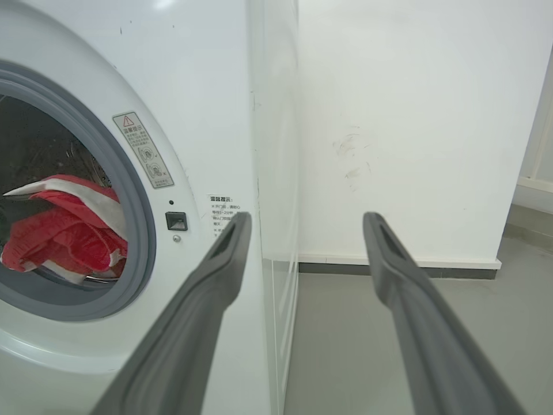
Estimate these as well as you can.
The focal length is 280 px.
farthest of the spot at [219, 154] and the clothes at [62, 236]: clothes at [62, 236]
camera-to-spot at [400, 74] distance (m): 0.756
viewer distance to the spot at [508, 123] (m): 0.750
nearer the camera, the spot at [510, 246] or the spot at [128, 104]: spot at [128, 104]
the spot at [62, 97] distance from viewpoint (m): 0.299
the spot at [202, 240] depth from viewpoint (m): 0.317
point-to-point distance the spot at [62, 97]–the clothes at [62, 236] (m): 0.181
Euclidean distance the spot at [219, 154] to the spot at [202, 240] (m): 0.099
